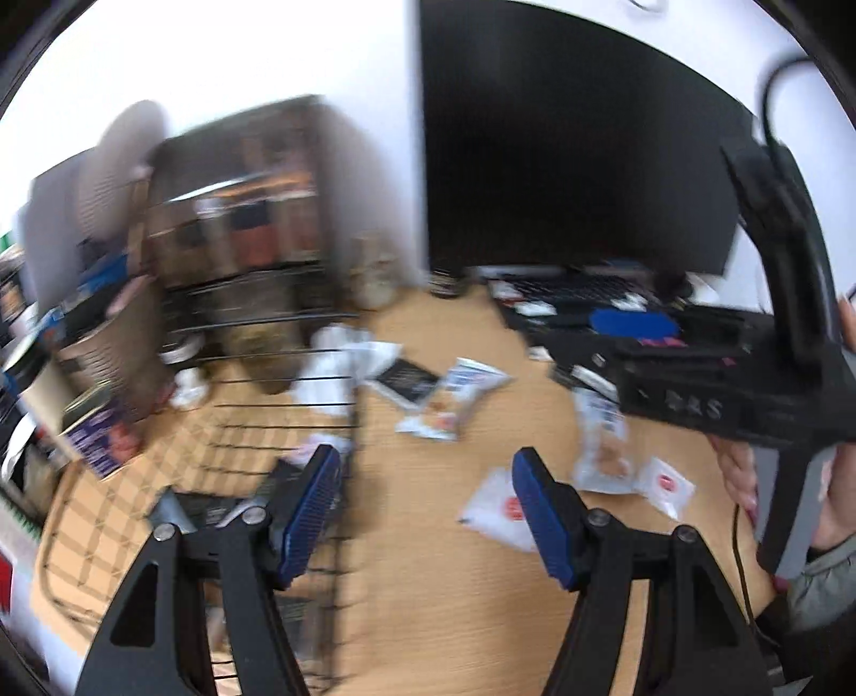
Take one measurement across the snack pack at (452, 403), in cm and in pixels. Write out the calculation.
True size ≈ 4.3 cm
Edge pixels: (435, 387), (467, 417)
Size in pixels = √((467 - 435)² + (417 - 387)²) = 44 px
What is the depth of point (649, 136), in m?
0.253
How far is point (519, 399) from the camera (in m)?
0.335
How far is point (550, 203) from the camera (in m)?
0.317
